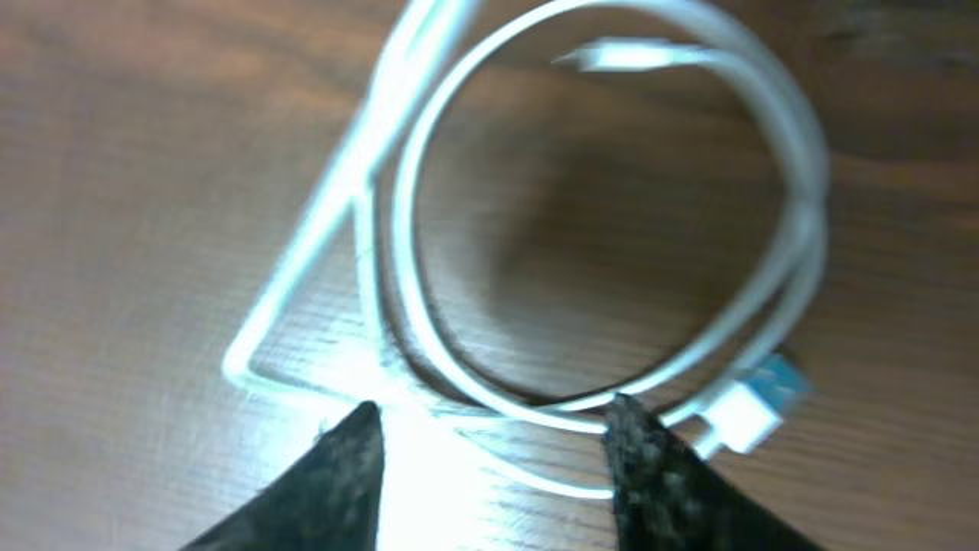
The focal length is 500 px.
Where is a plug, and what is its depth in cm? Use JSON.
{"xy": [753, 404], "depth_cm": 13.8}
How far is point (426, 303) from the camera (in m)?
0.142
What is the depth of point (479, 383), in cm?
14.4
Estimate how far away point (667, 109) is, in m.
0.129
